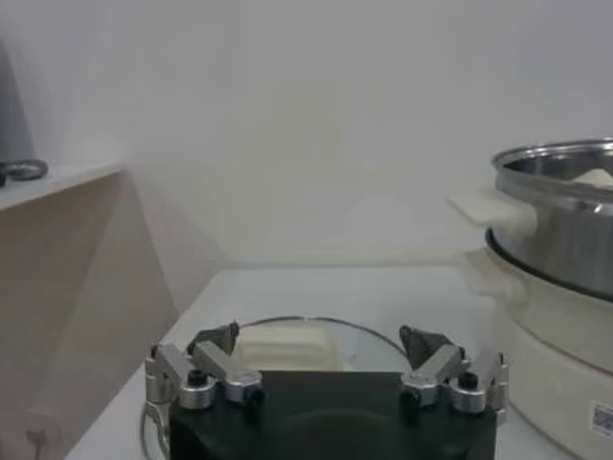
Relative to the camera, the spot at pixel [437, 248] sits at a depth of 68.6 cm.
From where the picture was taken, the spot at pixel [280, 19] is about 64.1 cm away.
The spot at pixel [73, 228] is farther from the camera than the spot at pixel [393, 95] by 14.6 cm.
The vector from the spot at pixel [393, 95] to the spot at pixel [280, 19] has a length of 21.2 cm.
